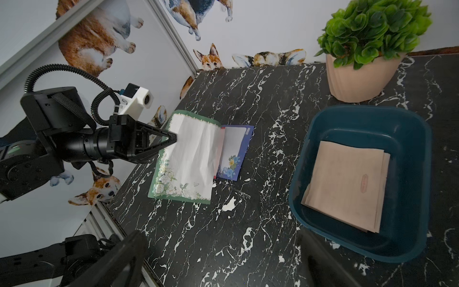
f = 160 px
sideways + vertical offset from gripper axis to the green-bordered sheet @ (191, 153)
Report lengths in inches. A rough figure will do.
You'd move 3 inches left and 3 inches down.
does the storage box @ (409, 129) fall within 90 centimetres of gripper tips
yes
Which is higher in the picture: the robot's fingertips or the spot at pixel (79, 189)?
In the picture, the spot at pixel (79, 189) appears higher than the robot's fingertips.
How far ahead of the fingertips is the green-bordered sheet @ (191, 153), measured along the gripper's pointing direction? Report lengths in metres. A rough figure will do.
0.23 metres along the approach axis.
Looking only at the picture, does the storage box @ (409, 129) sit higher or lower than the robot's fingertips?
The storage box @ (409, 129) is higher in the picture.
